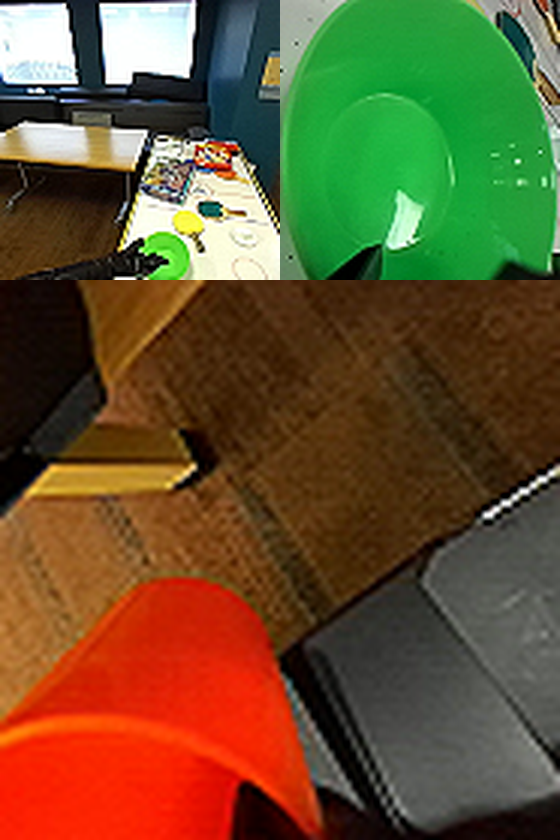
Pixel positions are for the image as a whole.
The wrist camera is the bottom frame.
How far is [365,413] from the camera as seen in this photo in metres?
0.826

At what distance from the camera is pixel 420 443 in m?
0.798

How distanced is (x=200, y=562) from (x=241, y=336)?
15.97 inches

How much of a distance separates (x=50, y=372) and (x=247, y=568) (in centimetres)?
83.6

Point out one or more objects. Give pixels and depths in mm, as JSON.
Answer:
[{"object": "wooden floor", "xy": [371, 413], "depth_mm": 822}, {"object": "orange bowl", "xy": [133, 729], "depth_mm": 94}]

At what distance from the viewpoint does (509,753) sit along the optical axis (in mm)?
514

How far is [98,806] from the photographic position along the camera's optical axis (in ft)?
0.422

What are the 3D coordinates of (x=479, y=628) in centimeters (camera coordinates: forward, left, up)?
(50.4, -17.2, -6.0)

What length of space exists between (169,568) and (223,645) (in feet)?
3.104

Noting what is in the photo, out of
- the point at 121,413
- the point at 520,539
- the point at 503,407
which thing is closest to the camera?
the point at 520,539

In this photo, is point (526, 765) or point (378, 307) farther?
point (378, 307)

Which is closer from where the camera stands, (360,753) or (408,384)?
(360,753)

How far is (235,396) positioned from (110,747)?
0.858 metres

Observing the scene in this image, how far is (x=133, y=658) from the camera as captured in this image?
0.375 ft

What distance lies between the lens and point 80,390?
0.486 ft

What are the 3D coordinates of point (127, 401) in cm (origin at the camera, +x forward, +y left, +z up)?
(104.0, 30.2, 31.5)

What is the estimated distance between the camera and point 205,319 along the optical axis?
3.042 feet

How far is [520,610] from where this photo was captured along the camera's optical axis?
0.482m
